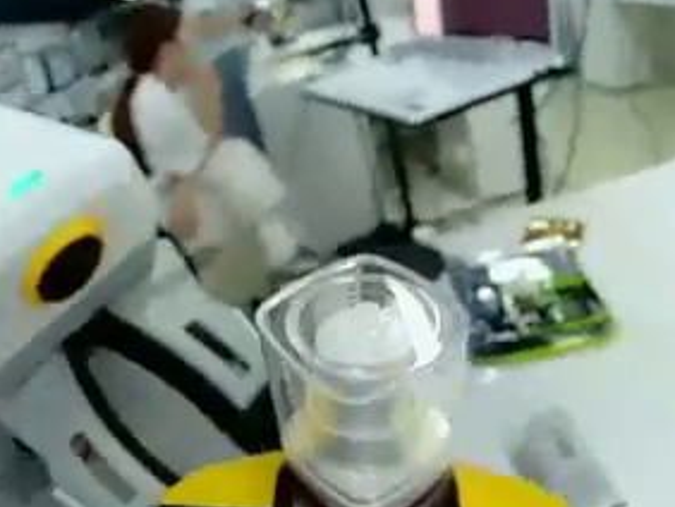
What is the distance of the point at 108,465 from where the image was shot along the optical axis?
0.136 metres

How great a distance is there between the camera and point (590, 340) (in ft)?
1.121

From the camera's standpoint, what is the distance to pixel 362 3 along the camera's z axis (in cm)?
134.2

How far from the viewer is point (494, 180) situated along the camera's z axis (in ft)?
6.570

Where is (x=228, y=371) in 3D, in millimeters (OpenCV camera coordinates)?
(-37, 40, 167)

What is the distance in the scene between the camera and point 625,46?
2.771 meters

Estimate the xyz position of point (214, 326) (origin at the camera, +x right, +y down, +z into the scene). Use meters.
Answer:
(-0.043, 0.025, 0.171)

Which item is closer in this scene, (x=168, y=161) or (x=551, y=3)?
(x=551, y=3)

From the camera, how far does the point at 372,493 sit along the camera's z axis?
8.2cm

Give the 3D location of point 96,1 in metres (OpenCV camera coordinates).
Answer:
(-2.146, -2.173, 3.686)

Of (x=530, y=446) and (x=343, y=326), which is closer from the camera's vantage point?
(x=343, y=326)

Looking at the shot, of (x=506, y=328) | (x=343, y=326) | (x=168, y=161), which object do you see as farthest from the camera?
(x=168, y=161)

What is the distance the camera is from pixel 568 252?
17.42 inches

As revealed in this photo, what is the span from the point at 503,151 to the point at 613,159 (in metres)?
0.689

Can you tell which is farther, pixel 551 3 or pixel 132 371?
pixel 551 3

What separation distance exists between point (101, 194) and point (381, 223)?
6.224 feet

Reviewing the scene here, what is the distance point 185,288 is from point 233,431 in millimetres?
53

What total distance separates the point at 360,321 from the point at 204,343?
106mm

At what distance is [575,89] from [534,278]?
337.7 cm

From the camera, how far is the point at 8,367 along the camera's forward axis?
11.8 cm

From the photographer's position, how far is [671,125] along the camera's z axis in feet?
7.739

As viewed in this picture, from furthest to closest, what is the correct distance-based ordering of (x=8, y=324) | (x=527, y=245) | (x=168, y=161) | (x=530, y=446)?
(x=168, y=161)
(x=527, y=245)
(x=530, y=446)
(x=8, y=324)

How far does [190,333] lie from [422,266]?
33.0cm
